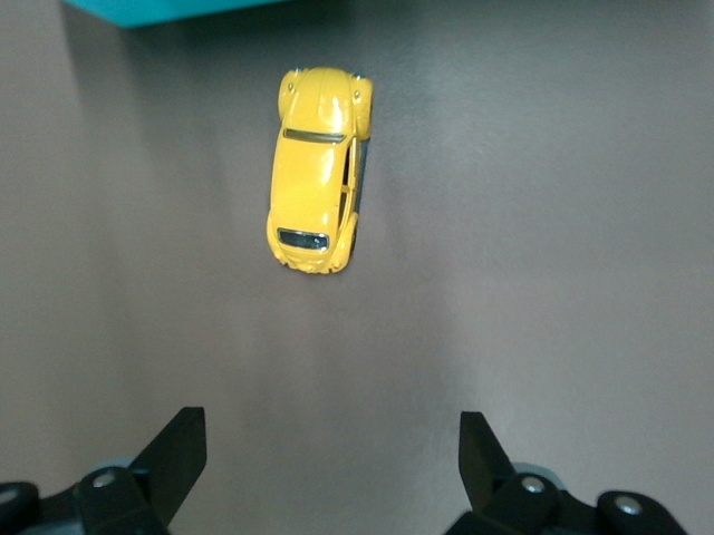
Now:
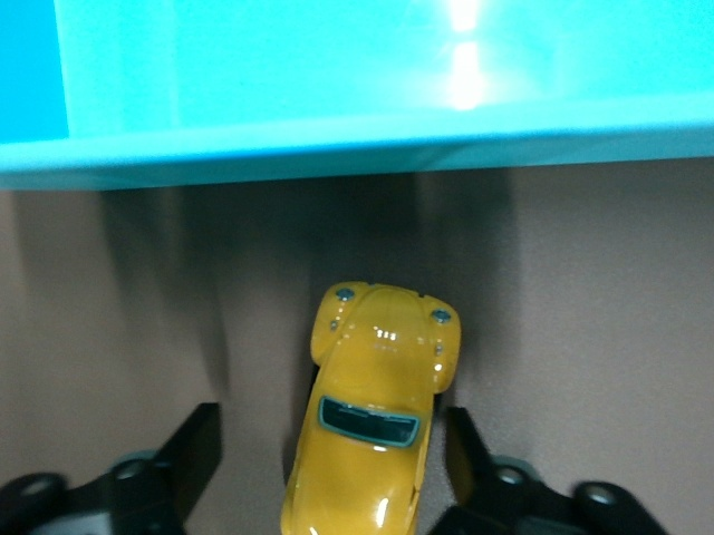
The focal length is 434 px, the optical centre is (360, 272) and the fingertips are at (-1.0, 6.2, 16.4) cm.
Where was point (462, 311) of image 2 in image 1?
[382, 79]
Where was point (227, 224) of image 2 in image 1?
[218, 48]
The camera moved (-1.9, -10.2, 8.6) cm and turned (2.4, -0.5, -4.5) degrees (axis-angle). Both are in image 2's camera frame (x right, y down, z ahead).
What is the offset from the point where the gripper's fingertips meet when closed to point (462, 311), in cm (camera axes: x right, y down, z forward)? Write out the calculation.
Match in image 1: (382, 79)
Lens distortion: small
Without the rotation = (382, 79) rotated by (-2.4, 0.5, 4.5) degrees = (400, 103)
Disparity in y = 103 - 311 = -208 px
Pixels from centre = 103 - 272 = -169 px
Depth = (focal length * move down - pixels from centre * move ahead) / disparity = (434 * (-10.2) - (-169) * 8.6) / (-208) = (-4426.8 - (-1453.4)) / (-208) = -2973.4 / (-208) = 14.3 cm
Right of the camera = (x - centre x) * depth / focal length = (462 - 360) * 14.3 / 434 = 3.4 cm
Down from the camera = (y - centre y) * depth / focal length = (311 - 272) * 14.3 / 434 = 1.3 cm
From the fingertips = (right, down, depth) - fingertips = (3.4, 1.3, 14.3) - (-1.0, 6.2, 16.4) = (4.4, -4.9, -2.1) cm
Between the fingers? no
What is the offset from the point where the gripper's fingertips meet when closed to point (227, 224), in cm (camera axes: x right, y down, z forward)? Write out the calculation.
Match in image 1: (218, 48)
Lens distortion: small
Without the rotation = (218, 48) rotated by (-2.4, 0.5, 4.5) degrees = (242, 61)
Disparity in y = 61 - 224 = -163 px
Pixels from centre = 61 - 272 = -211 px
Depth = (focal length * move down - pixels from centre * move ahead) / disparity = (434 * (-10.2) - (-211) * 8.6) / (-163) = (-4426.8 - (-1814.6)) / (-163) = -2612.2 / (-163) = 16.0 cm
Right of the camera = (x - centre x) * depth / focal length = (227 - 360) * 16.0 / 434 = -4.9 cm
Down from the camera = (y - centre y) * depth / focal length = (224 - 272) * 16.0 / 434 = -1.8 cm
From the fingertips = (right, down, depth) - fingertips = (-4.9, -1.8, 16.0) - (-1.0, 6.2, 16.4) = (-3.9, -8.0, -0.4) cm
Between the fingers? no
